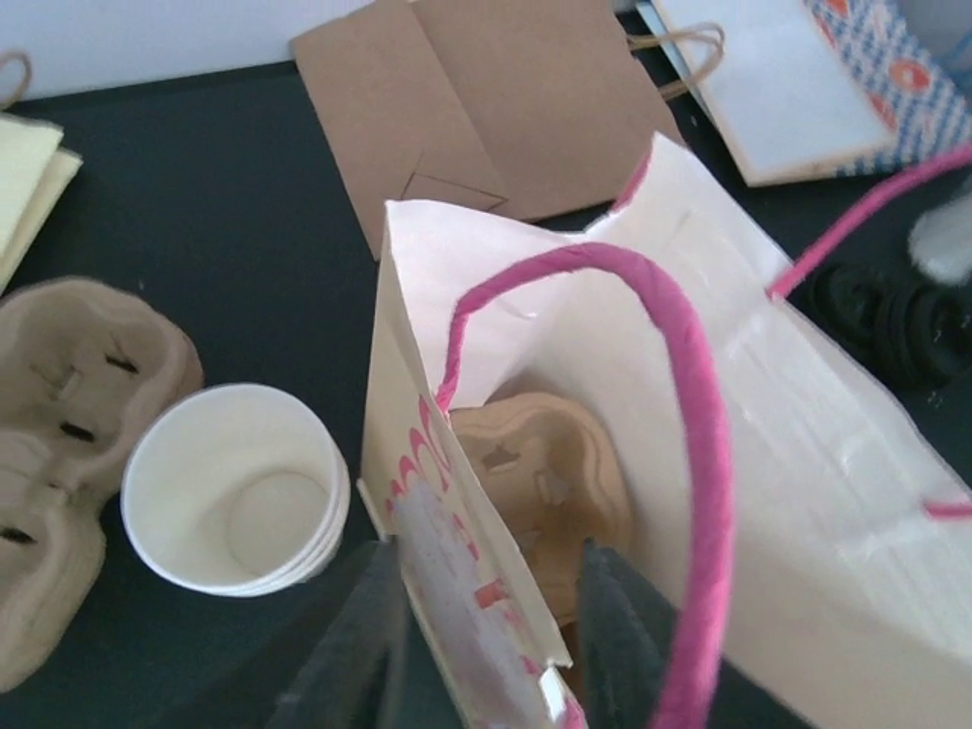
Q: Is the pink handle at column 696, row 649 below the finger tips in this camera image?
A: yes
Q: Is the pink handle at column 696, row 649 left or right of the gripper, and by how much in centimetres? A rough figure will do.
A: 2 right
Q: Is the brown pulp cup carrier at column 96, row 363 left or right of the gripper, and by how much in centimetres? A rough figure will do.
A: 24 left
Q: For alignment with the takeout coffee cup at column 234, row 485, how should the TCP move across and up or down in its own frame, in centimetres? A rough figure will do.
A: 15 left / 14 down
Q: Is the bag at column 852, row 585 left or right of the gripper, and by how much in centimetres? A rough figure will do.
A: 12 right
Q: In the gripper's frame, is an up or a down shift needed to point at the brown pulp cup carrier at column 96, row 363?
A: down
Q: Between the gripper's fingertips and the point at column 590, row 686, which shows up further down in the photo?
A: the point at column 590, row 686
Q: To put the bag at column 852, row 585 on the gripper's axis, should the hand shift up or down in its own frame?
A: down
